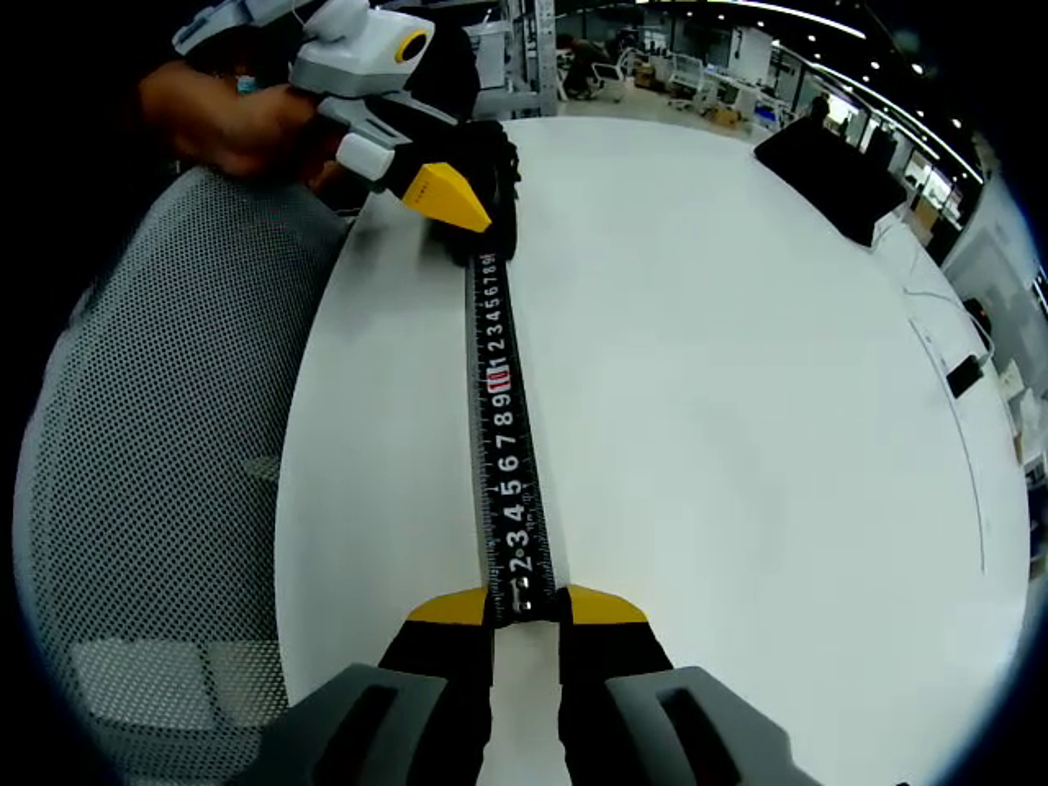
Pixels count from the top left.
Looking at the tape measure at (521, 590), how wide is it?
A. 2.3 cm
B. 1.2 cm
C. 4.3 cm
A. 2.3 cm
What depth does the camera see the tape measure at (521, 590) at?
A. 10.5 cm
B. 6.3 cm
A. 10.5 cm
